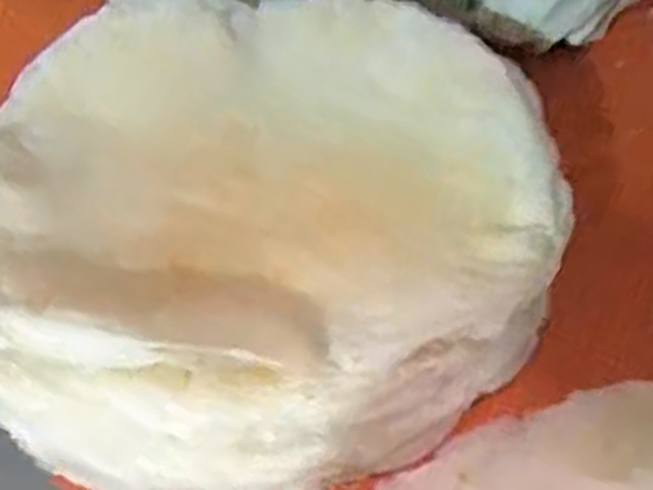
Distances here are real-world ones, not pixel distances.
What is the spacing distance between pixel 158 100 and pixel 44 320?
0.736ft

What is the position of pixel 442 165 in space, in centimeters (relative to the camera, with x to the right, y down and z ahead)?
(7.1, -4.8, 57.2)

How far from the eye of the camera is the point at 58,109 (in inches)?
24.07

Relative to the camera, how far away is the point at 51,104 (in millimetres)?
612

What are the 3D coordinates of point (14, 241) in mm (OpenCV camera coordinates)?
(-182, -2, 527)

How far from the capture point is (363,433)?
454 mm

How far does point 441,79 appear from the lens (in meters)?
0.609

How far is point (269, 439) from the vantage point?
0.454 m

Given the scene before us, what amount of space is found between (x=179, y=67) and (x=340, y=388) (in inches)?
11.93

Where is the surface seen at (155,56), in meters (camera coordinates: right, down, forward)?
(-0.120, -0.131, 0.644)

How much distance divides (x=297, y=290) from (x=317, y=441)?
94mm

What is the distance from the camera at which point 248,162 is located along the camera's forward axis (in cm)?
59.3

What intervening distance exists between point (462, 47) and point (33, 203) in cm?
29.6

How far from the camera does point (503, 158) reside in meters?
0.564

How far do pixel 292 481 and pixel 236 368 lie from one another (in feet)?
0.276

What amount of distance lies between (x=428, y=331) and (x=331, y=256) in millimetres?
114

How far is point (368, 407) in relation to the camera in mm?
443

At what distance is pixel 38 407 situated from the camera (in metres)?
0.477
